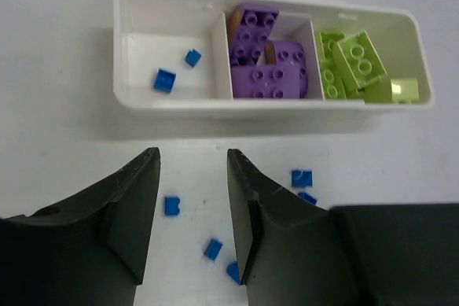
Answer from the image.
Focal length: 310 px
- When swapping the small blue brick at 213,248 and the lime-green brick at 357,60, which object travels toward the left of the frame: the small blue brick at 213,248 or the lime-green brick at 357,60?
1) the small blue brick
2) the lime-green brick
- 2) the lime-green brick
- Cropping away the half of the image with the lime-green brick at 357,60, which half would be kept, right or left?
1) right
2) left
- 2) left
